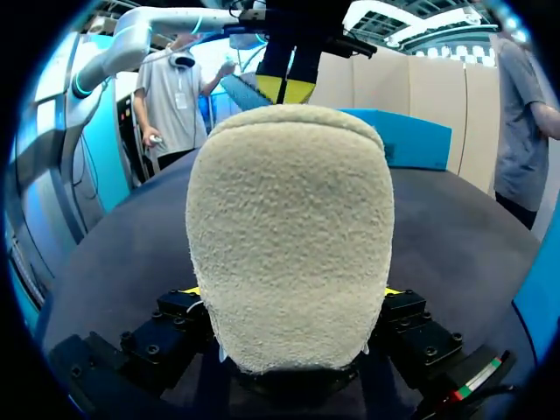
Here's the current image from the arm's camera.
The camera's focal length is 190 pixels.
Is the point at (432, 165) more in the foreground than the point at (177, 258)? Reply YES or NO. NO.
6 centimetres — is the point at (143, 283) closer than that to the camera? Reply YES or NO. NO.
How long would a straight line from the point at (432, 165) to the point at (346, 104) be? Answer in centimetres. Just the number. 170.1
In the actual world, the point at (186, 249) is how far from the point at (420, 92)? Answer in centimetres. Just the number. 254.8
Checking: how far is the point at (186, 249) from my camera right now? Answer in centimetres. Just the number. 17.9
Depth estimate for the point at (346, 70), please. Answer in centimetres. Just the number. 149.6
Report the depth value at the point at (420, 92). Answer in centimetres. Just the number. 142.5
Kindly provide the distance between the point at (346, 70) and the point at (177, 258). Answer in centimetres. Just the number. 221.8
